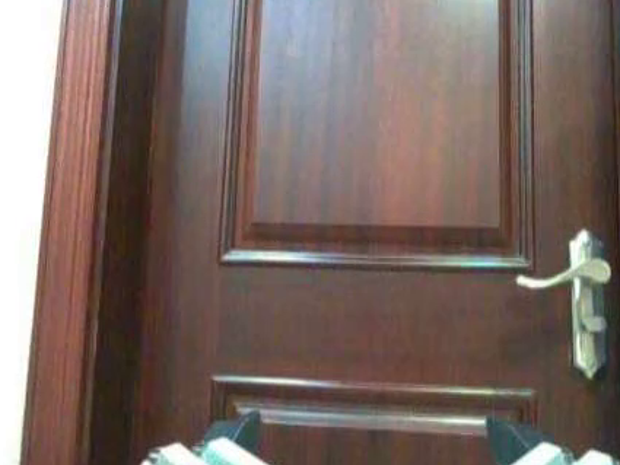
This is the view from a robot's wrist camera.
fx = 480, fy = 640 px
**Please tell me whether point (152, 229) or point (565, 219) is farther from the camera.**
point (152, 229)

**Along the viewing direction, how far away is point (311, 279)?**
661 millimeters

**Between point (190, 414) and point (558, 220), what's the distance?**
542 millimeters

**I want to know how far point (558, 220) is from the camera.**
612 millimeters

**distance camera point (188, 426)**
657 millimeters

